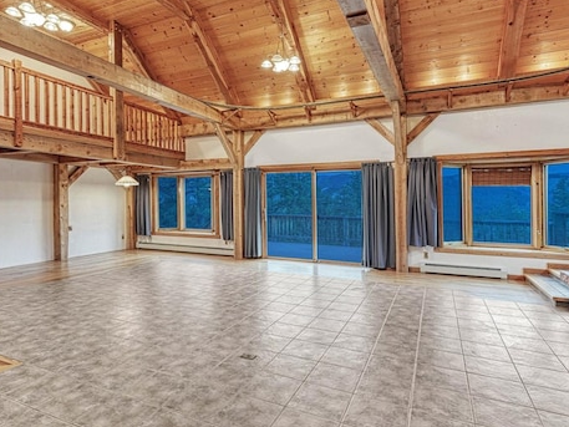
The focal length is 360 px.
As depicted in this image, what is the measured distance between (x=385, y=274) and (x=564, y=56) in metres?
4.43

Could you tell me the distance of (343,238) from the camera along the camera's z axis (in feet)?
38.6

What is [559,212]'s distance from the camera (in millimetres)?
6864

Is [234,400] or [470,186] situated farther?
[470,186]

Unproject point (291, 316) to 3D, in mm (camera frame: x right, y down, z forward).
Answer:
(77, 1233, 4264)

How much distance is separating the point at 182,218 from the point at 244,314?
6.25 metres

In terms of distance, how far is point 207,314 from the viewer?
4317 millimetres

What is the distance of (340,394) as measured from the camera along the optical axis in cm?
255

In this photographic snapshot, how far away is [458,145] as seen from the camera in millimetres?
6900

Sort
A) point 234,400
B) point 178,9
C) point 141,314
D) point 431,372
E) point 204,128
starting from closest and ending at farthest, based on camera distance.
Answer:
point 234,400, point 431,372, point 141,314, point 178,9, point 204,128

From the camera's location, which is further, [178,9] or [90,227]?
[90,227]

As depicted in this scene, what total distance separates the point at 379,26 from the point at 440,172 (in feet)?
13.3

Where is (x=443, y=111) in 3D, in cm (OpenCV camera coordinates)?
(294, -189, 696)

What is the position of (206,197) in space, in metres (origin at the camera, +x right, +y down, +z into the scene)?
(-2.22, -0.44, 9.95)

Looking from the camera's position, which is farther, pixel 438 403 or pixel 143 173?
pixel 143 173

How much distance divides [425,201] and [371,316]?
3.40 m

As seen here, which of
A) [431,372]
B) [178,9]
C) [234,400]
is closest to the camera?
[234,400]

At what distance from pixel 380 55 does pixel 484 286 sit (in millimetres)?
4033

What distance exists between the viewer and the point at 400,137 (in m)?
6.97

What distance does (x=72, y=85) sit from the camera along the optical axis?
6.24 meters

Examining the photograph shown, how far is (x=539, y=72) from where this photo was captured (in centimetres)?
591

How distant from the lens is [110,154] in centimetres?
695

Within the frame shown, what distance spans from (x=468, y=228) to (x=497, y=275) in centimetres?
110
